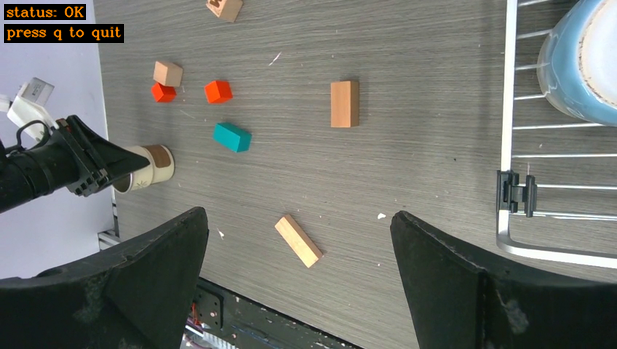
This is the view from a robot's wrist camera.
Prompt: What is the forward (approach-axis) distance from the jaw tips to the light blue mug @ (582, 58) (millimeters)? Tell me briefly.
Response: 68 mm from the fingertips.

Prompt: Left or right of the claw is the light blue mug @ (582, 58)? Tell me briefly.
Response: Right, judging by the image.

